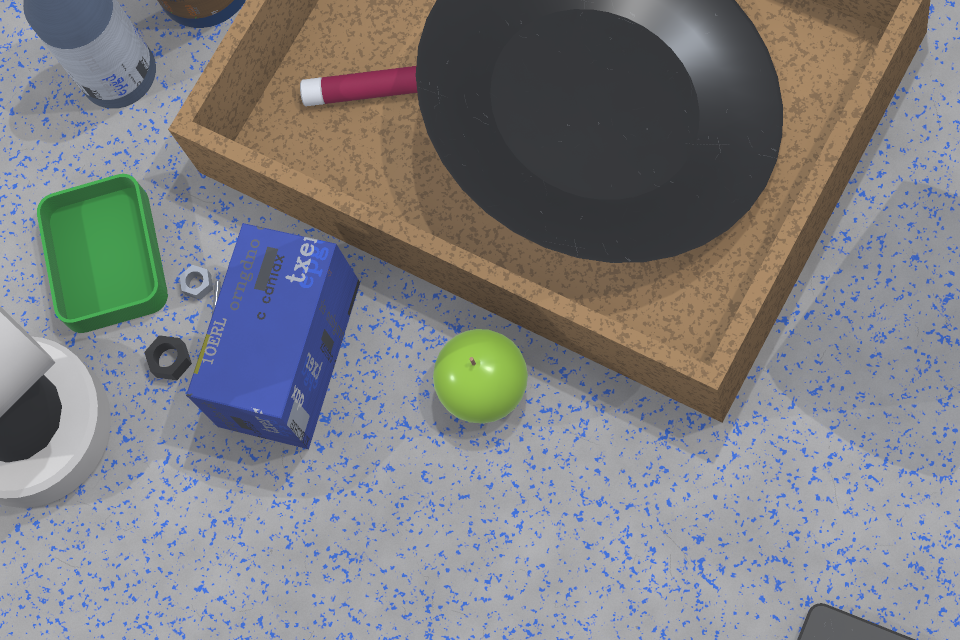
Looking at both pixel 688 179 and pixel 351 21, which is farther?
pixel 351 21

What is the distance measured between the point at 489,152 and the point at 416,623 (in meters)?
0.303

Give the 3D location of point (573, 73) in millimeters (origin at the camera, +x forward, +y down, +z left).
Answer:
(1388, -163, -62)

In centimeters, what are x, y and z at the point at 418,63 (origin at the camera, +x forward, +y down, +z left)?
(134.8, -16.4, 3.9)

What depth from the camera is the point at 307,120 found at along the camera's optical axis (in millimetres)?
1443

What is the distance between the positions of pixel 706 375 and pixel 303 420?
263mm

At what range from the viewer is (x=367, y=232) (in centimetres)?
135.5

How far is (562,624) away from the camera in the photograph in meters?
1.312

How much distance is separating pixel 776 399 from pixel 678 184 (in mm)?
154

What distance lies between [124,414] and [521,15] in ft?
1.226

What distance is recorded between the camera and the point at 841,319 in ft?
4.417

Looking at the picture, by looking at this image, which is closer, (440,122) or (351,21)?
(440,122)

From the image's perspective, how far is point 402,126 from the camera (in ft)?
4.695

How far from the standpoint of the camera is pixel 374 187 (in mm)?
1420

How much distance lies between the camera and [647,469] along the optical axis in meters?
1.335

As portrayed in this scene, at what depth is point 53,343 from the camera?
1387 millimetres

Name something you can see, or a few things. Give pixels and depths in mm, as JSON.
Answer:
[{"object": "nut", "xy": [162, 347], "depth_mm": 1402}, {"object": "tray", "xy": [101, 253], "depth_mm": 1435}]
